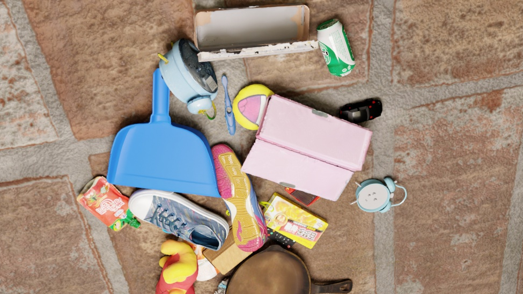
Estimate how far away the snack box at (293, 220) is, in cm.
114.4
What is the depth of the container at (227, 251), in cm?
114.6
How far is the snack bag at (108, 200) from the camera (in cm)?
110.0
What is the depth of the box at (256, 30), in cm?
89.4
